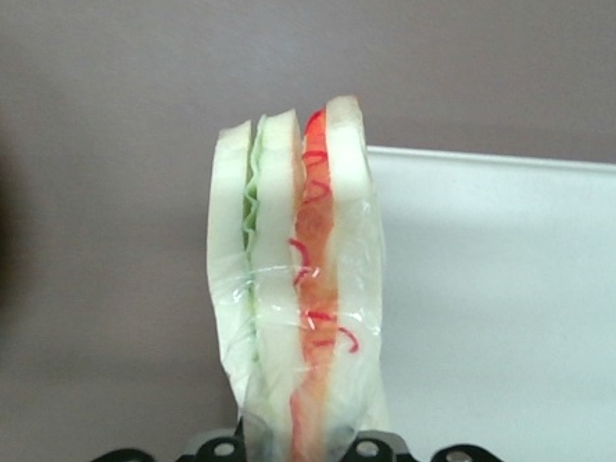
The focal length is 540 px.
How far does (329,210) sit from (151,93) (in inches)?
9.44

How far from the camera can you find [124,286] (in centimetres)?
36.7

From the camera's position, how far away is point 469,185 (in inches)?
13.92

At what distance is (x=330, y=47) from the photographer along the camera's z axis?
0.34m

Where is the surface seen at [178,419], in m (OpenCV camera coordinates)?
(-0.091, 0.134, 0.386)

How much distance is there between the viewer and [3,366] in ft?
1.23

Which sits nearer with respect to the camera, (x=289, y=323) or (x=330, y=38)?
(x=289, y=323)

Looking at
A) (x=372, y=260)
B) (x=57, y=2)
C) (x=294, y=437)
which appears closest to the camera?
(x=294, y=437)

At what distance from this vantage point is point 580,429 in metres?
0.39

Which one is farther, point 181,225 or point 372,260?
point 181,225

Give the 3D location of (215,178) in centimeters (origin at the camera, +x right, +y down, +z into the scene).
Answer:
(-2.7, -1.5, 16.0)

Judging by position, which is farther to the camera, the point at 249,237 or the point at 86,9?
the point at 86,9

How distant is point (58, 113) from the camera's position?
1.132 ft

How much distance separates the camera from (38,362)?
376mm

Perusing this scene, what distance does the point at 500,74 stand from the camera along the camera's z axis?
34.2 centimetres

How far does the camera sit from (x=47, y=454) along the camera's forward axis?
38.9cm

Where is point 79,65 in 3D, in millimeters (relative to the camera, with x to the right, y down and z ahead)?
(-140, -102, 340)

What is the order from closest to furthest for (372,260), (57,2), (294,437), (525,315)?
(294,437), (372,260), (57,2), (525,315)

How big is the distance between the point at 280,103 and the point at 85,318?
0.637ft

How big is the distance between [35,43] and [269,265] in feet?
0.92

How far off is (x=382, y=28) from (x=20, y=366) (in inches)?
12.96

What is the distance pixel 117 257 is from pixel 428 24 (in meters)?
0.25

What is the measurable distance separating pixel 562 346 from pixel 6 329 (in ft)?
1.26
